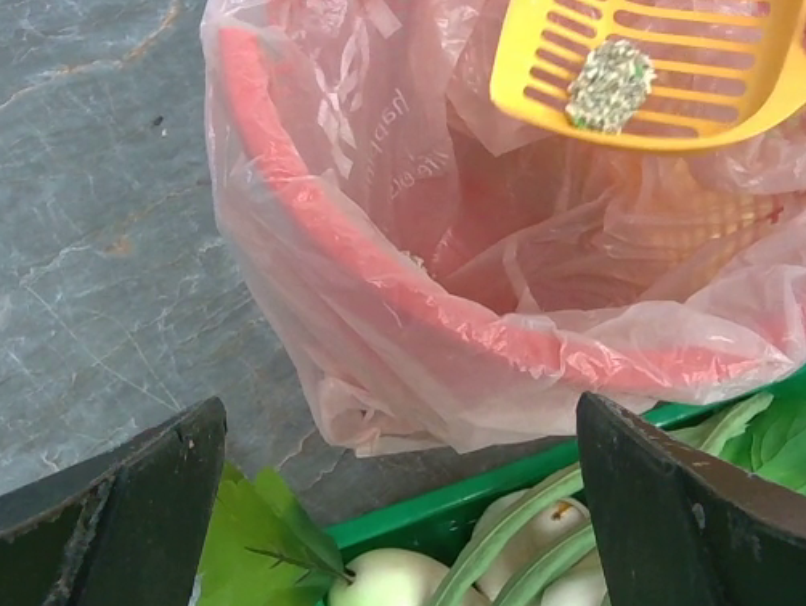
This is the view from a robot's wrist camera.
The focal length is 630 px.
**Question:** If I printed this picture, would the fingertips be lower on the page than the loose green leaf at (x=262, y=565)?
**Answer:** no

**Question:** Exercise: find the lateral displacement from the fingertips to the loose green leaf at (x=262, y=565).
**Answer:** 0.056 m left

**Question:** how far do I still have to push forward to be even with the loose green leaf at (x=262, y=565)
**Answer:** ~0.010 m

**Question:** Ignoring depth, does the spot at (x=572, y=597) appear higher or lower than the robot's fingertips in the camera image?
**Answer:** lower

